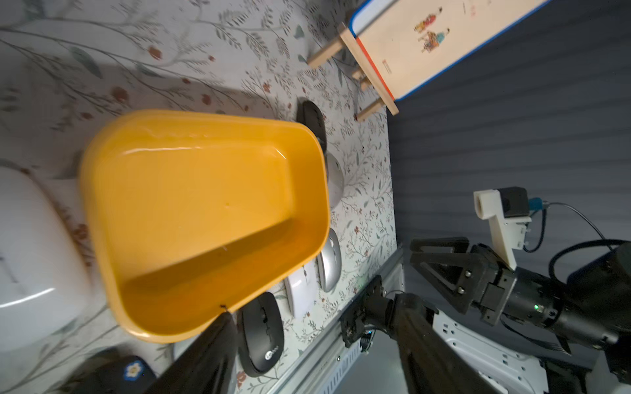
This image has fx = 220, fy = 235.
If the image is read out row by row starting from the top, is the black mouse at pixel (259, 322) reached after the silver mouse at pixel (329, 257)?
Yes
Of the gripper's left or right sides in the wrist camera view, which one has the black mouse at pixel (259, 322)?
Left
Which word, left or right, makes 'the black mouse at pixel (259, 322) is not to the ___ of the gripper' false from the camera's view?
Left
